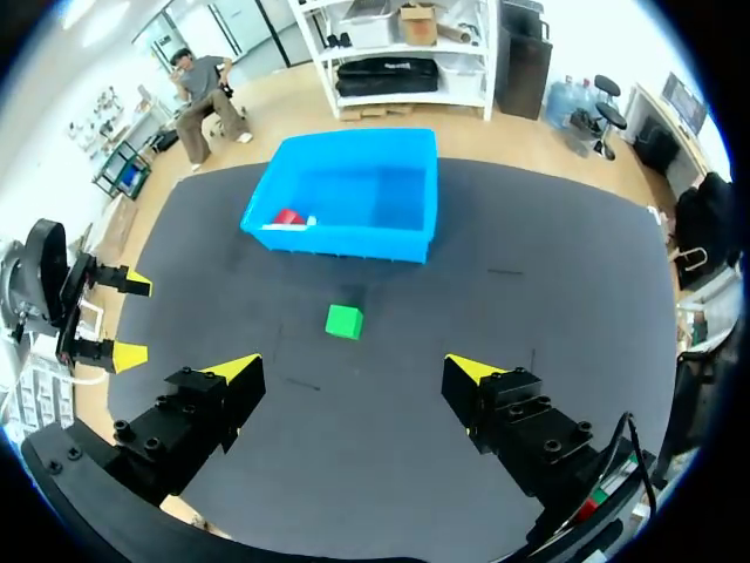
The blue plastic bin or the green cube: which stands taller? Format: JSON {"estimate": "blue plastic bin"}
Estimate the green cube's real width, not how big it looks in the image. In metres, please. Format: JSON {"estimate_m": 0.035}
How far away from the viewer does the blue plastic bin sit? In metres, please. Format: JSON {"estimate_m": 0.341}
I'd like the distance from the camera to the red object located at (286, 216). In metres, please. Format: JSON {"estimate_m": 0.319}
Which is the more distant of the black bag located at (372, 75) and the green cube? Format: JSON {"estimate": "black bag"}
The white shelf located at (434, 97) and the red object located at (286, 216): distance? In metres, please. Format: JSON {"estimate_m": 1.548}
